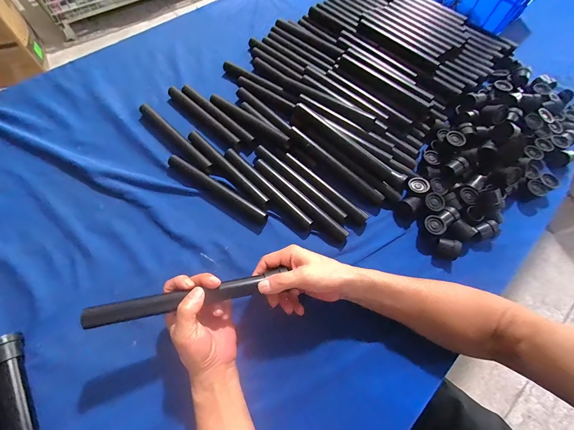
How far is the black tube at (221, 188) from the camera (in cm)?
47.7
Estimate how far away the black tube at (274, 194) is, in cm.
48.0
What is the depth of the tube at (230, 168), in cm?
49.6
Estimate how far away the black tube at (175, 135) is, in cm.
52.1
